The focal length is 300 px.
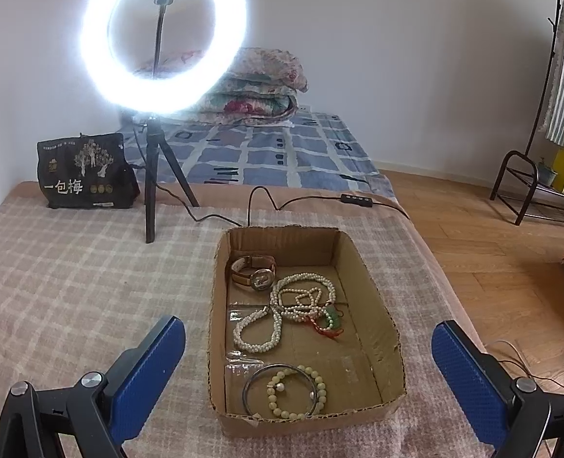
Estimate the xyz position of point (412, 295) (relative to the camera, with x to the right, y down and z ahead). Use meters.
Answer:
(0.183, 0.095, 0.387)

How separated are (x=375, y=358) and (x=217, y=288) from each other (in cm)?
18.7

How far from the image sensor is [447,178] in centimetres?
177.7

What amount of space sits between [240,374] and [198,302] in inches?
4.65

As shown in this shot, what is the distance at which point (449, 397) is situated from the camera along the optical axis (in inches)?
10.06

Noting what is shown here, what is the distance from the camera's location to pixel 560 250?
45.06 inches

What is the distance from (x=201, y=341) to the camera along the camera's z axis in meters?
0.313

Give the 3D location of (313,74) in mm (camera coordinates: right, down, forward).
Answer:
(158, -845, 1473)

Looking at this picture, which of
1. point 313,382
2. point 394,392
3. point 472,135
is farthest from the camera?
point 472,135

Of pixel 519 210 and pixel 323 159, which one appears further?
pixel 519 210

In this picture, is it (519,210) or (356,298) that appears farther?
(519,210)

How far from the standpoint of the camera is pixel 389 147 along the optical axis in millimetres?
1697

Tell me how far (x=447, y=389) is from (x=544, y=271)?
1258 millimetres

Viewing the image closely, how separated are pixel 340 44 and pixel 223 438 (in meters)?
1.693

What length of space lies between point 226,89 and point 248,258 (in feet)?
2.976

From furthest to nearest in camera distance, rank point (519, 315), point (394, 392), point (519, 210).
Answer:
point (519, 210) → point (519, 315) → point (394, 392)

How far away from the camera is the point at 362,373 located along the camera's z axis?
0.282 metres

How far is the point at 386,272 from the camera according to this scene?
0.435m

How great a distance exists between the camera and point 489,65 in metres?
1.320

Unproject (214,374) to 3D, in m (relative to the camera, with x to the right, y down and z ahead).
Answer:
(-0.061, 0.126, 0.236)

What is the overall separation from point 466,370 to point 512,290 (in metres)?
1.169

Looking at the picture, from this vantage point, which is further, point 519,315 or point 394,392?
point 519,315

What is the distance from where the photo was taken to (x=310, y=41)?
1371 millimetres
